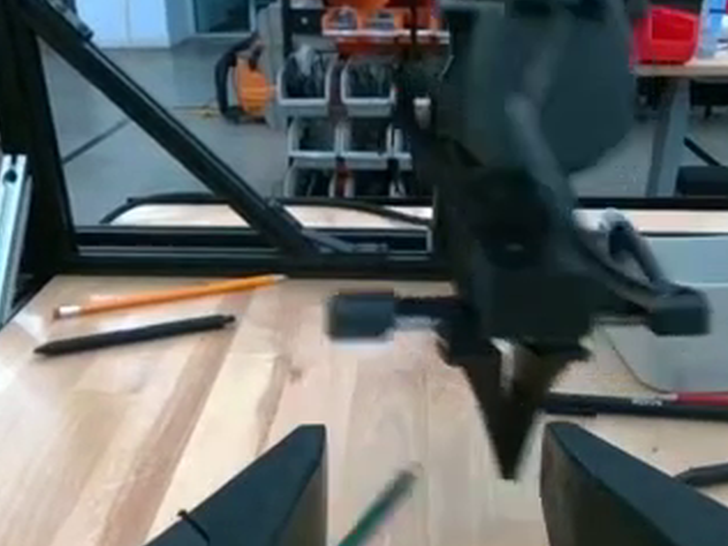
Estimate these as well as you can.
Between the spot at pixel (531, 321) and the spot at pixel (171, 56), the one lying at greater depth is the spot at pixel (171, 56).
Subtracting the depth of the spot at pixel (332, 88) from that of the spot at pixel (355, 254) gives -1.57 m.
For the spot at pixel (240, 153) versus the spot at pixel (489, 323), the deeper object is the spot at pixel (240, 153).
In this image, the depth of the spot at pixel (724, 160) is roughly 3.68 m.
